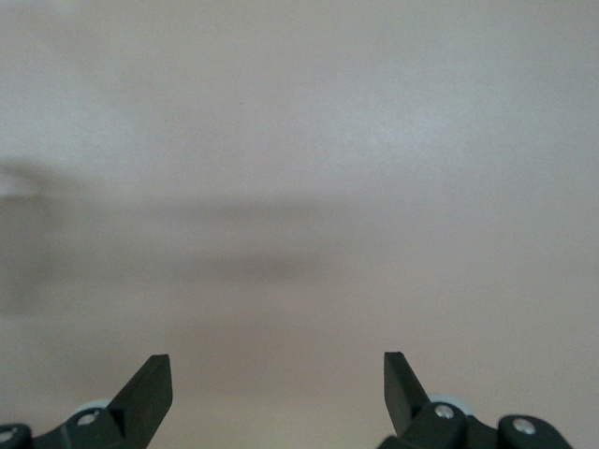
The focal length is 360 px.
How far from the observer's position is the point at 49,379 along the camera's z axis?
2.205ft

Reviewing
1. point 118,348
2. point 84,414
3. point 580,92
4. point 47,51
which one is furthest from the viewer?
point 118,348

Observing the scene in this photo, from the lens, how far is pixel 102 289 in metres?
0.635

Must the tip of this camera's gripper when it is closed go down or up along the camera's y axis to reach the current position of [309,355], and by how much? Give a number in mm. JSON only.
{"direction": "down", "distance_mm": 165}

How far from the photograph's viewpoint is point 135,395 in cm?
12.0

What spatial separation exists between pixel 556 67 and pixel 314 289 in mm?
481

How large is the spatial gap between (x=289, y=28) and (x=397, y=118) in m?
0.207

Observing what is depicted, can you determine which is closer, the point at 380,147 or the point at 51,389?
the point at 380,147

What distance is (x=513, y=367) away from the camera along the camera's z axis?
593 mm

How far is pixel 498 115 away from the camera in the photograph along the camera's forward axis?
525mm

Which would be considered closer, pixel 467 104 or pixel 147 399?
pixel 147 399

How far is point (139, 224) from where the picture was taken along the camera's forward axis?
0.609 meters

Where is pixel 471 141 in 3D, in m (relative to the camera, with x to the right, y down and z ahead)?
(0.252, -0.125, 0.536)

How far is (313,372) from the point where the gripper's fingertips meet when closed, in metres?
0.509

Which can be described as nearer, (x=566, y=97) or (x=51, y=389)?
(x=566, y=97)

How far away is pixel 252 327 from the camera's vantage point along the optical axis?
625 mm

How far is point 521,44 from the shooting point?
50.4cm

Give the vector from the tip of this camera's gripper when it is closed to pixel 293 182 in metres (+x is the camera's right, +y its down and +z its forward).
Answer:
(-0.003, -0.128, 0.410)

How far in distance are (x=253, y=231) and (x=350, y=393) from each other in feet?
1.087

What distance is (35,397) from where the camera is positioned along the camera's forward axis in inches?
26.84

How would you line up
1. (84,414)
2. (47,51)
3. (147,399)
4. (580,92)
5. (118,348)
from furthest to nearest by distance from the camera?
(118,348) > (47,51) > (580,92) > (147,399) > (84,414)

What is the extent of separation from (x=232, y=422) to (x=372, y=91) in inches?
24.55

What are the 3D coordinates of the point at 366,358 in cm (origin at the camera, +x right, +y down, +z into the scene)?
(11.0, 22.7, 61.6)

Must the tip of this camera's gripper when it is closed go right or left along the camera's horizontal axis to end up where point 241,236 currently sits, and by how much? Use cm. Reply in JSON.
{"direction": "left", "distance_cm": 8.9}

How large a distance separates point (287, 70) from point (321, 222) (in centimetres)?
23.7

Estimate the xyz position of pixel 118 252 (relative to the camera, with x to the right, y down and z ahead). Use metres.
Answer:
(-0.316, 0.045, 0.621)

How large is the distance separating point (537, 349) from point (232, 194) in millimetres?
556
